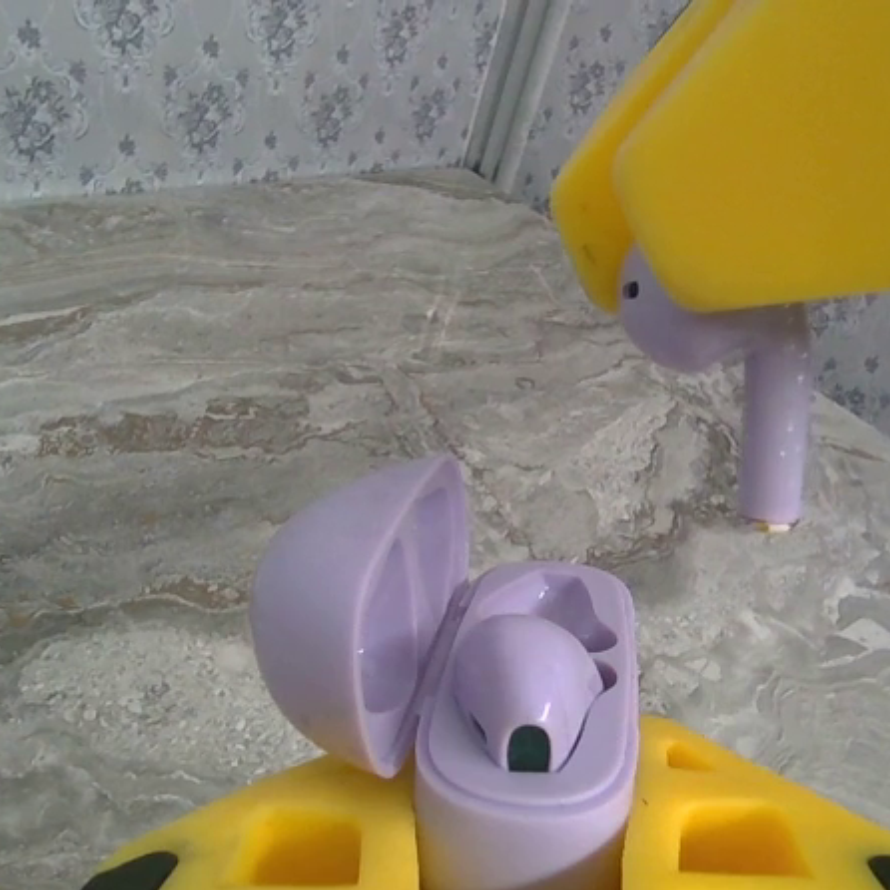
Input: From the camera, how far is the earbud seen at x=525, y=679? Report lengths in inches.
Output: 2.6 in, roughly.
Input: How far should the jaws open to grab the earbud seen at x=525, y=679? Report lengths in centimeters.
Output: My estimate is 1.3 cm.
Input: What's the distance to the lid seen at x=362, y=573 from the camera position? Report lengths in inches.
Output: 2.6 in or so.
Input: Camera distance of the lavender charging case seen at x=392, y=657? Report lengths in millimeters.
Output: Somewhere near 73 mm.
